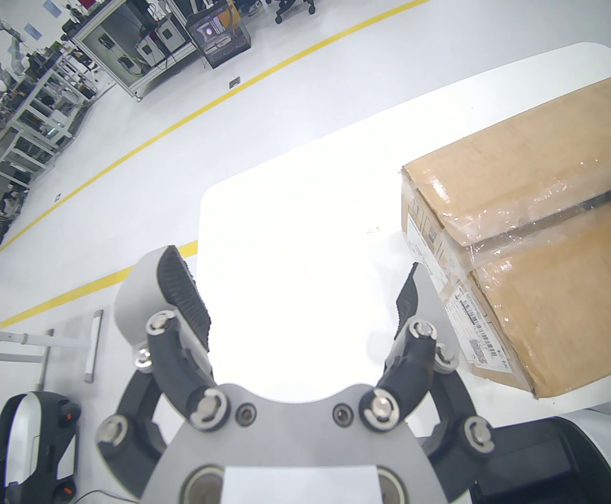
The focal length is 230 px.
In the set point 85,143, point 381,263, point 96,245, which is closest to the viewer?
point 381,263

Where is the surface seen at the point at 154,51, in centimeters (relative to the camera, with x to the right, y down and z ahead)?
(-154.7, -219.3, 228.2)

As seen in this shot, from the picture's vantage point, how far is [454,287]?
23.2cm

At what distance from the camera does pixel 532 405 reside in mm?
253

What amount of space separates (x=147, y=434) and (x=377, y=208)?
43.2 cm

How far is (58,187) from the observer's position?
2.733m

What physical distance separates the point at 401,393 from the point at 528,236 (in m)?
0.208

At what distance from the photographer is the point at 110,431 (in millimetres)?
64

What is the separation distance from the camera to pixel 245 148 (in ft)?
5.191

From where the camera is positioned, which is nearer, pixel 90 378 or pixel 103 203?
pixel 90 378

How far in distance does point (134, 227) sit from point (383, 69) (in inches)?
82.31

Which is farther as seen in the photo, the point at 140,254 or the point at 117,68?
the point at 117,68

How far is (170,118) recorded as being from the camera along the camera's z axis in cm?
217.4

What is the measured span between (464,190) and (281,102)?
5.783 feet

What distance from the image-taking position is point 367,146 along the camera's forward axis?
18.98 inches

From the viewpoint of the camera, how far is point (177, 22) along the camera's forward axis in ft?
6.982

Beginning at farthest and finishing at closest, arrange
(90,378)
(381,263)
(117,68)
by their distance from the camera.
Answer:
(117,68) → (90,378) → (381,263)

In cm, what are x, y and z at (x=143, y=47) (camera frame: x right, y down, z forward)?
(-165.2, -221.9, 223.2)

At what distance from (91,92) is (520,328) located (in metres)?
5.650

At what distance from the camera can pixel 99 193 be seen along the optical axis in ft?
7.175

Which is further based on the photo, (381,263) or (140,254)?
(140,254)

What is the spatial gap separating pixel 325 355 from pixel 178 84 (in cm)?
318.3

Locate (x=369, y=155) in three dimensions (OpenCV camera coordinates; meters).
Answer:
(0.150, -0.206, 0.472)
